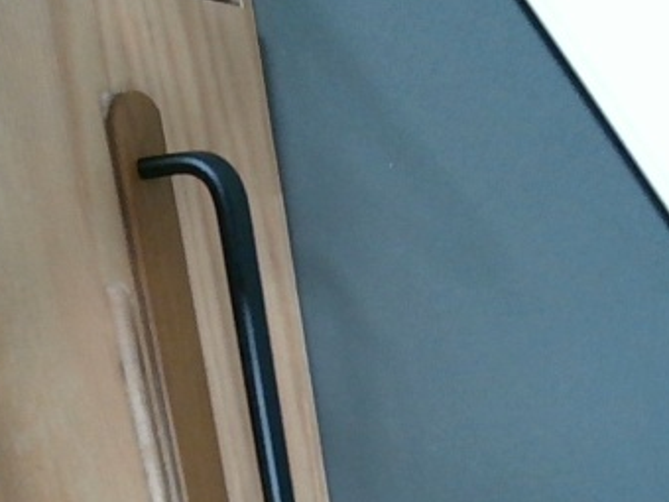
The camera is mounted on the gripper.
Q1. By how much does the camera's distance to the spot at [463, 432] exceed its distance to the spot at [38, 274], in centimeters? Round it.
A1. 18 centimeters.

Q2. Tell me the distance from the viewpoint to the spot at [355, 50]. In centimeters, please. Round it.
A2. 36 centimeters.

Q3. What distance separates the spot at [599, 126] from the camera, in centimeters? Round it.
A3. 33 centimeters.

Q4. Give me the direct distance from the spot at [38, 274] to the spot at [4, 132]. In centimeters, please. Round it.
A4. 4 centimeters.

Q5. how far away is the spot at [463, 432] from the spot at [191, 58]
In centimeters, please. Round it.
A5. 22 centimeters.

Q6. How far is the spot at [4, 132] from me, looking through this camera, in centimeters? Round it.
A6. 19 centimeters.

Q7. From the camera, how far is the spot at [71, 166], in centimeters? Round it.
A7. 21 centimeters.

